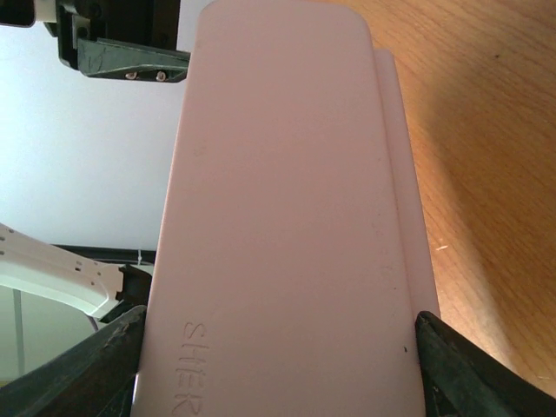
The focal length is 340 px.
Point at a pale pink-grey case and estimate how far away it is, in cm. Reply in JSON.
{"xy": [292, 286], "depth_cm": 9.0}
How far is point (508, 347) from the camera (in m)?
0.15
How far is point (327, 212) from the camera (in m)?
0.10
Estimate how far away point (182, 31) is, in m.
0.56
